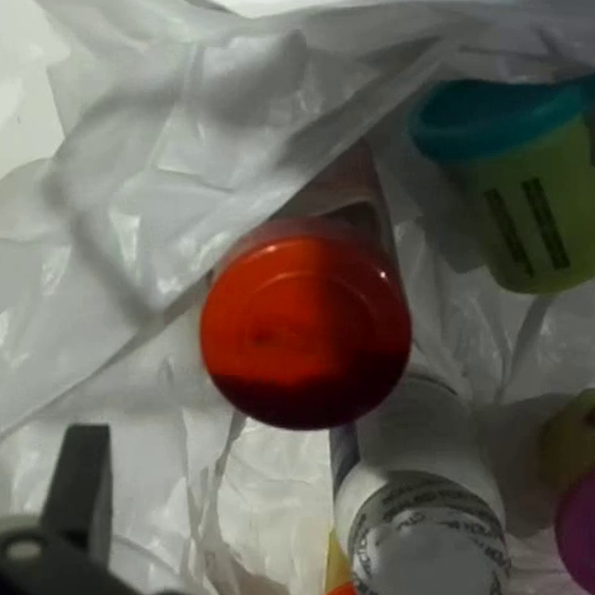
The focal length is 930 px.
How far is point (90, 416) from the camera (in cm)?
28.0
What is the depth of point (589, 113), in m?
0.232
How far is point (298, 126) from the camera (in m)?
0.203
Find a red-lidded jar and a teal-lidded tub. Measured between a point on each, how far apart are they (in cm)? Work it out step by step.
Red-lidded jar: pixel (305, 326), depth ≈ 18.9 cm
Teal-lidded tub: pixel (529, 183), depth ≈ 23.9 cm
Difference across the image ≈ 7.4 cm
Depth difference = 23.9 − 18.9 = 5.0 cm
Total distance = √(difference across the image² + depth difference²) = √(7.4² + 5.0²) = 8.9 cm
